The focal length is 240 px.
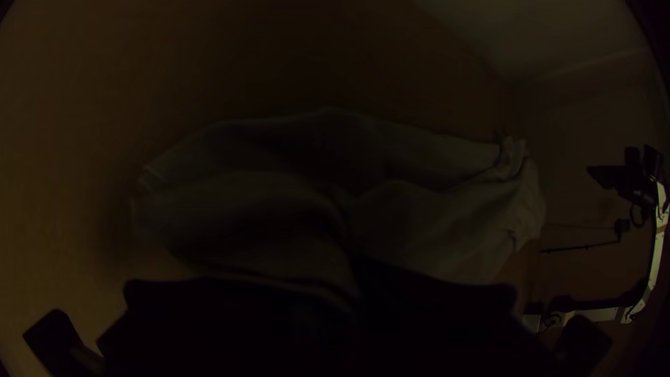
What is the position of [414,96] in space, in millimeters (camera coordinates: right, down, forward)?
(81, -82, 186)

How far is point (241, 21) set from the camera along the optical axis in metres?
0.112

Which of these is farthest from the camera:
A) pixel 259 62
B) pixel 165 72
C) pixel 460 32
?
pixel 460 32

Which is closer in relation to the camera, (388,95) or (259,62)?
(259,62)

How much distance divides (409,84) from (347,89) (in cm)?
7.6

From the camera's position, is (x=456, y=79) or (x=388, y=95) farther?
(x=456, y=79)

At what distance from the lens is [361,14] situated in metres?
0.170

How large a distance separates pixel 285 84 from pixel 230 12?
0.063m

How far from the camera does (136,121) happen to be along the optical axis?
81mm

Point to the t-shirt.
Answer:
[447,224]

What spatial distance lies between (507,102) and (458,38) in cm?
27.3

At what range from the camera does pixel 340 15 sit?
0.156m

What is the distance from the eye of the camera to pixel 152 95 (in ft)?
0.281

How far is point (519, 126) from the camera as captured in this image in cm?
49.6

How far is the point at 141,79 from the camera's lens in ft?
0.270

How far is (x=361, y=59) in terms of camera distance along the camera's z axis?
6.26 inches

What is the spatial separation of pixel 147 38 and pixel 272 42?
2.92 inches

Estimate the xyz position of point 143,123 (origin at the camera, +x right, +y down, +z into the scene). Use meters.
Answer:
(-0.079, -0.030, 0.083)
